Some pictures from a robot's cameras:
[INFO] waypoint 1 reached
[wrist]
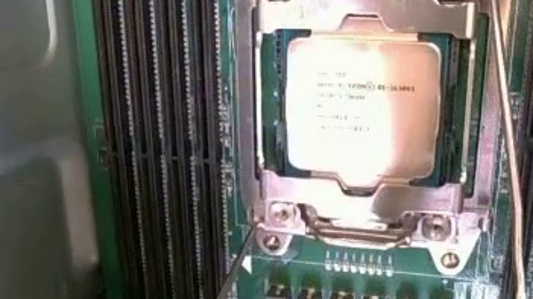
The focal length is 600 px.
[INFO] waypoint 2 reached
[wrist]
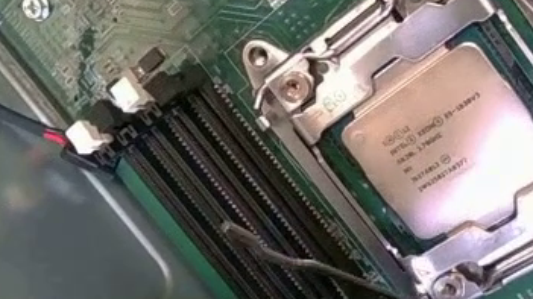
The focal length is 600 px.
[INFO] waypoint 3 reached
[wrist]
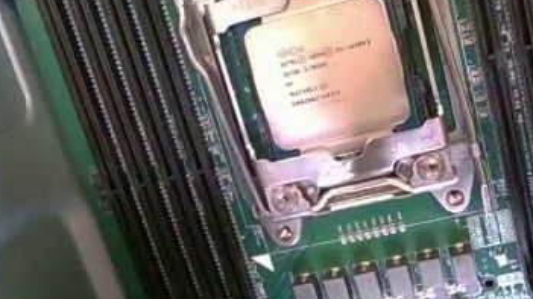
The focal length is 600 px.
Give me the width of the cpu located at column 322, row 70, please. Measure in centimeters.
The cpu located at column 322, row 70: about 4.3 cm.
